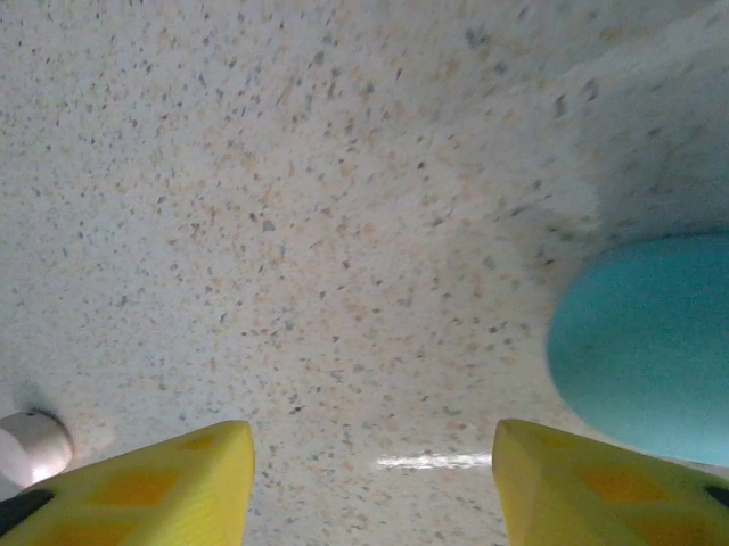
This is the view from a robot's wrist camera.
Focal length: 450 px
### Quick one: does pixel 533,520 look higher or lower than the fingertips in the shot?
Lower.

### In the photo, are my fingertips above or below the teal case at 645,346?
Below.

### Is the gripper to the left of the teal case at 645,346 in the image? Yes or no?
Yes.

